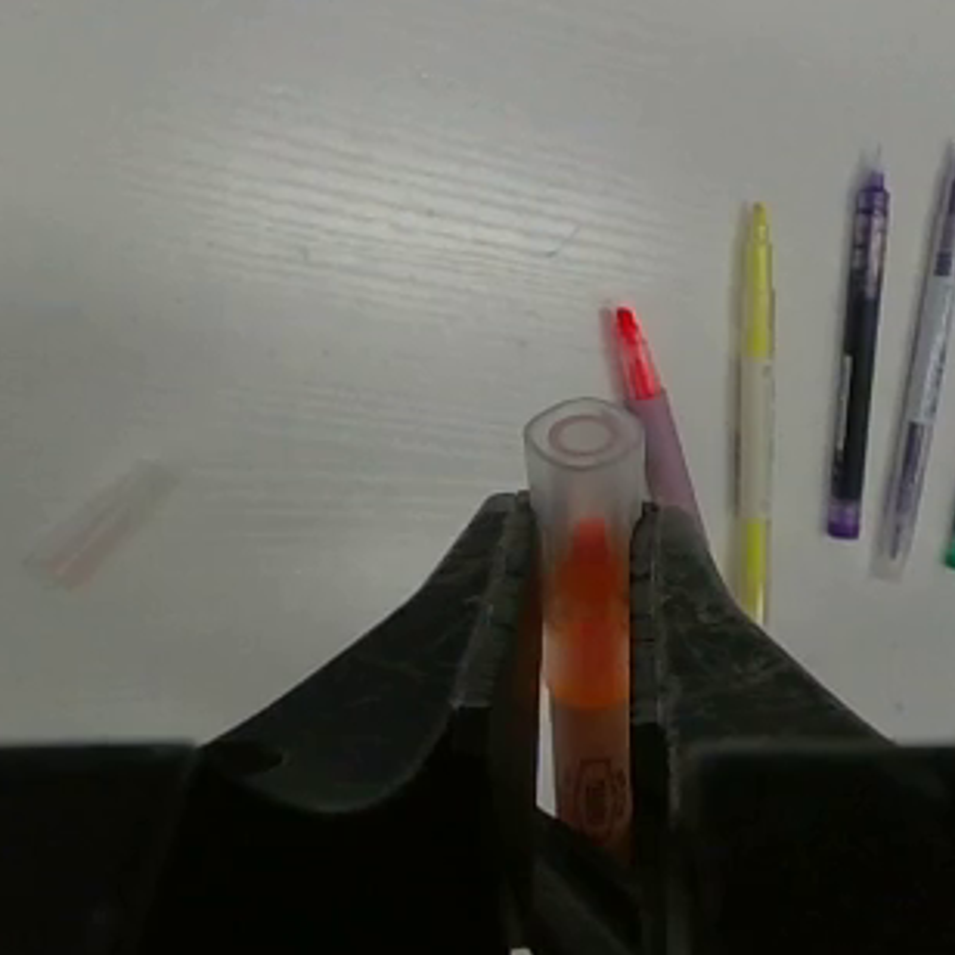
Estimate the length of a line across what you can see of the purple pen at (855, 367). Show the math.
True size: about 11.7 cm
Opposite edges: (840, 538), (875, 161)
Size in the image = sqrt((875 - 840)^2 + (538 - 161)^2) = 379 px
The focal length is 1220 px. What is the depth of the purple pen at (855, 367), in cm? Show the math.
Depth = focal length * true size / size in the image = 1220 * 11.7 / 379 = 37.7 cm
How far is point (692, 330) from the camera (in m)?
0.35
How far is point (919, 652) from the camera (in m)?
0.41
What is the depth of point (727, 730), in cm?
7.9
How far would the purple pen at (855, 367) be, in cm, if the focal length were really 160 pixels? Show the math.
Depth = focal length * true size / size in the image = 160 * 11.7 / 379 = 4.9 cm
